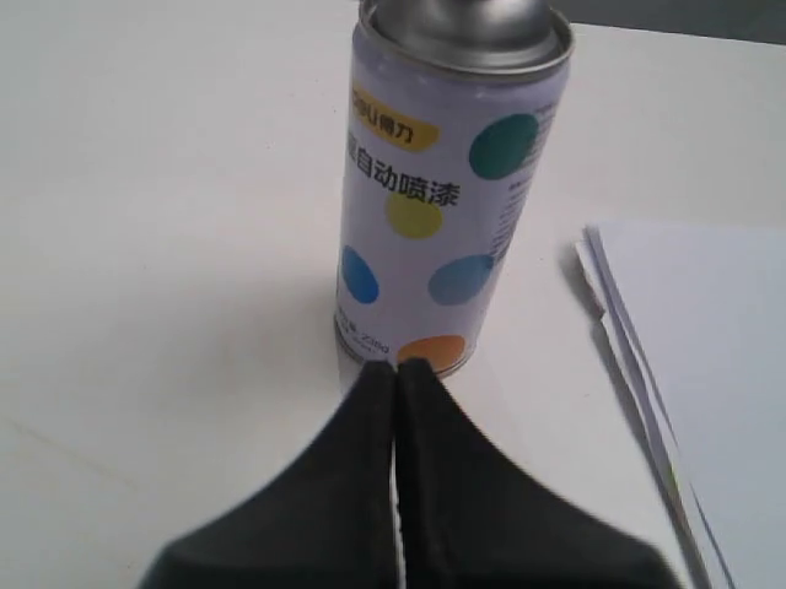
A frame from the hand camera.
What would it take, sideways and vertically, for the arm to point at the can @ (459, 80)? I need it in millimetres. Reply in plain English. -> The move is 15 millimeters to the right and 63 millimeters up.
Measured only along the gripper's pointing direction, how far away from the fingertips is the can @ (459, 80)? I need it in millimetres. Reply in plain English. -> 49 millimeters from the fingertips.
